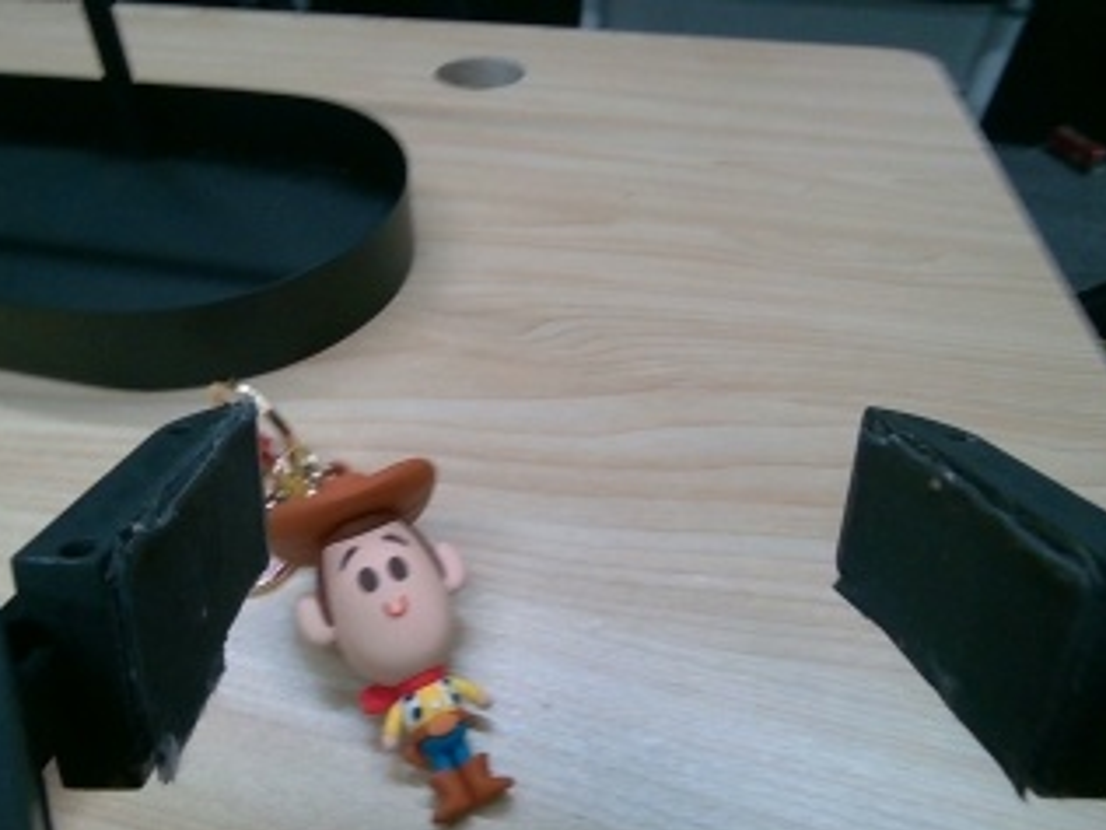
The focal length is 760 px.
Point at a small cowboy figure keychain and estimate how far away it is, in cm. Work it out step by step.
Pixel: (372, 611)
Edges: (297, 625), (464, 571)
Size in pixels = √((464 − 297)² + (625 − 571)²) = 176 px
Real size ≈ 3.6 cm
Distance from the camera = focal length × real size ÷ size in pixels = 760 × 3.6 ÷ 176 = 15.5 cm
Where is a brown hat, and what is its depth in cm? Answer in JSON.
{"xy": [390, 492], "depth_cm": 15.8}
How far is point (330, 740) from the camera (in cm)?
15.2
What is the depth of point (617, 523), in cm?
19.1
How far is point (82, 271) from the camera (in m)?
0.27
